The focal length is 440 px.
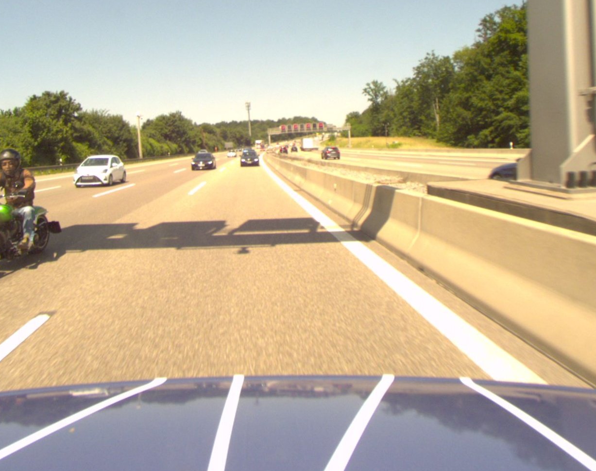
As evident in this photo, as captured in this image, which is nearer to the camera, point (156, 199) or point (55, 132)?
point (156, 199)

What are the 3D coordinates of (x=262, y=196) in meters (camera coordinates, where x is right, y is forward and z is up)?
(-1.34, 15.23, 1.38)

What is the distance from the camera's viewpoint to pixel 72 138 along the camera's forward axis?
5024cm

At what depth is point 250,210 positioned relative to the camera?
39.5 feet

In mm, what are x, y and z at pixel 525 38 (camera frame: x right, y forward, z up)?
(37236, 74448, 32998)

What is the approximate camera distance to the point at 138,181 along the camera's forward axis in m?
23.9

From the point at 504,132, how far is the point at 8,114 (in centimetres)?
7080

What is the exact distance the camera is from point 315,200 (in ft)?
43.3

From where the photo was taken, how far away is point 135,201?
1466 cm

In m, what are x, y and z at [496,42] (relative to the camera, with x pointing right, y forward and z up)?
(33.70, 76.94, 33.66)

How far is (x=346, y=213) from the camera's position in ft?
31.6

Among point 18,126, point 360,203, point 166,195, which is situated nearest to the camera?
point 360,203

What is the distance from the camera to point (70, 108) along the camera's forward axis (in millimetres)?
55842

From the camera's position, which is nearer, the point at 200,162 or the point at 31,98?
the point at 200,162

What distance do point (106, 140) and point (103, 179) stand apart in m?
52.3

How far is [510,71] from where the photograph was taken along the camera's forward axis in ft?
242

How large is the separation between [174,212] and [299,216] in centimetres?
350

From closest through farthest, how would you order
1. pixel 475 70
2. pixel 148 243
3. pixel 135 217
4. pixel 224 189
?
pixel 148 243, pixel 135 217, pixel 224 189, pixel 475 70

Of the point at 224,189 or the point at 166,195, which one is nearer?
the point at 166,195

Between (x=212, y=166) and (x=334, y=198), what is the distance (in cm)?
2546

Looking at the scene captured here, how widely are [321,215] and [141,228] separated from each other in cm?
423

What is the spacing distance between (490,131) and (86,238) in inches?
3146

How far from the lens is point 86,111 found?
2587 inches
